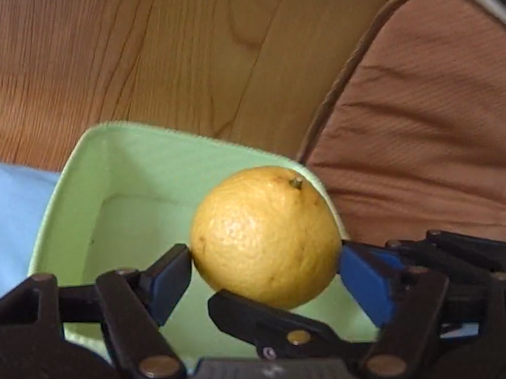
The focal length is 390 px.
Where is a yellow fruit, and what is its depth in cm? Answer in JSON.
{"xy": [264, 232], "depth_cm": 13.6}
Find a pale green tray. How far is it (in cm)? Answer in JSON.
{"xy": [132, 185], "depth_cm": 26.7}
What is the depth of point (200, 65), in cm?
28.8
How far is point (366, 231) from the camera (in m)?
0.33
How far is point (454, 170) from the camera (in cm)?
39.8
